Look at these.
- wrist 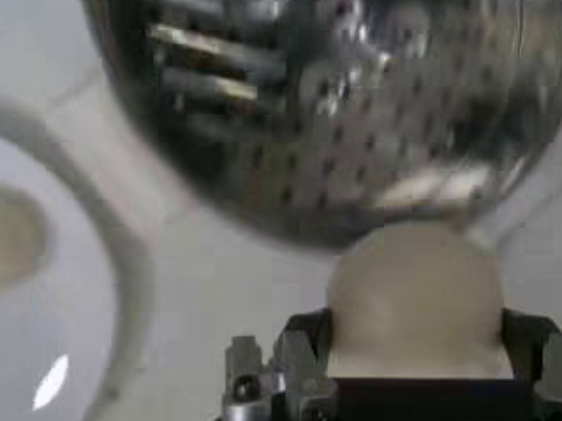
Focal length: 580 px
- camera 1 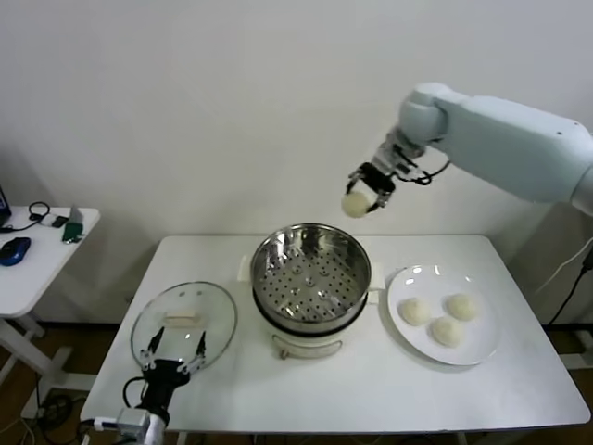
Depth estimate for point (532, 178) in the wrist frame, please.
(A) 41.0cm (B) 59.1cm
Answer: (B) 59.1cm
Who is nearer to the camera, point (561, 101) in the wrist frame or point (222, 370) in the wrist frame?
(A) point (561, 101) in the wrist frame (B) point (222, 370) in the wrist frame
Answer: (A) point (561, 101) in the wrist frame
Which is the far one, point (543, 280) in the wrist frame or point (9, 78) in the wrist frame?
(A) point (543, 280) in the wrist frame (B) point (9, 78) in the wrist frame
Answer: (A) point (543, 280) in the wrist frame
